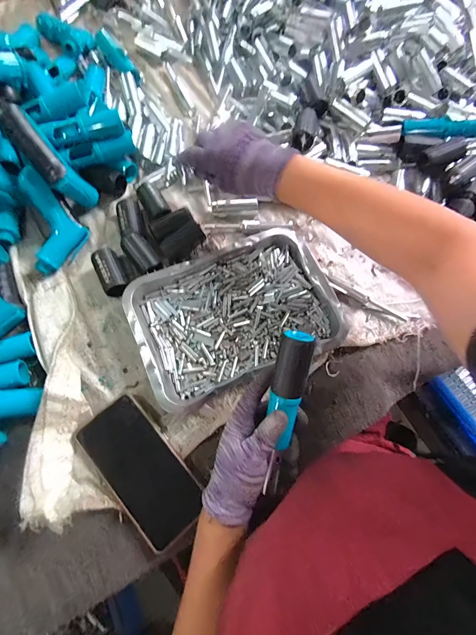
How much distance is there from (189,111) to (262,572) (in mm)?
652

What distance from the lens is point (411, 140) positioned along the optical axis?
19.59 inches

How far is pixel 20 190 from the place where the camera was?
422 millimetres

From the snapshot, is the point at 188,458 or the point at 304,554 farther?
the point at 188,458

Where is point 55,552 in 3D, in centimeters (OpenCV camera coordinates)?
(-19.2, 24.8, 32.5)

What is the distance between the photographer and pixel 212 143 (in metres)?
0.36

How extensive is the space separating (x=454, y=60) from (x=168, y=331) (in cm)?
67.3

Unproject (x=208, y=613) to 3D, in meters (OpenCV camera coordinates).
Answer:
(-0.026, 0.267, 0.278)

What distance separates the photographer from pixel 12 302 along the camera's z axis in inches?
15.83

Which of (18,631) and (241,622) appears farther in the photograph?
(18,631)

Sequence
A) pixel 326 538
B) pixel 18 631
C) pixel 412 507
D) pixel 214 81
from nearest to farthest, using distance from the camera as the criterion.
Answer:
pixel 412 507 < pixel 326 538 < pixel 18 631 < pixel 214 81

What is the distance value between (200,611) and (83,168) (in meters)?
0.55

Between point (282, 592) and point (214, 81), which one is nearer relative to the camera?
point (282, 592)

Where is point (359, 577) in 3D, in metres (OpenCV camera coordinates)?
(0.076, 0.162, 0.193)

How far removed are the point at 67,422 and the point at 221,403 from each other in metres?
0.17

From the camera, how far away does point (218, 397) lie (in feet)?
1.24

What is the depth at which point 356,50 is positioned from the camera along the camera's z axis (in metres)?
0.51

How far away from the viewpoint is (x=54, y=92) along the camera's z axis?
47.0 centimetres

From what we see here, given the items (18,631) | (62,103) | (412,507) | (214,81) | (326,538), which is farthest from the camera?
(214,81)

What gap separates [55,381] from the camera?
0.34 meters

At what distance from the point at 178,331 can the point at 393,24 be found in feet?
2.03

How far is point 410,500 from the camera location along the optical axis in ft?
0.69

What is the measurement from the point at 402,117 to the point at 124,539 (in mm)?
720
